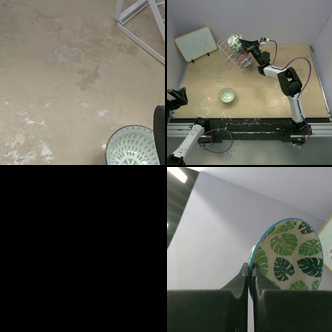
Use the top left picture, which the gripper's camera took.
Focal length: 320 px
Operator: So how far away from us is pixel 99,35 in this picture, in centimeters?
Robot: 73.3 cm
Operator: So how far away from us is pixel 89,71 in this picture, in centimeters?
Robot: 67.7 cm
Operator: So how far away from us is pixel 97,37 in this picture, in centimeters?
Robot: 73.0 cm
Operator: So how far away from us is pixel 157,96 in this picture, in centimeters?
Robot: 68.0 cm
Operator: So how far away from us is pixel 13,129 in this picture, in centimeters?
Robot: 57.8 cm
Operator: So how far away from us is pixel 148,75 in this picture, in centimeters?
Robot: 70.4 cm
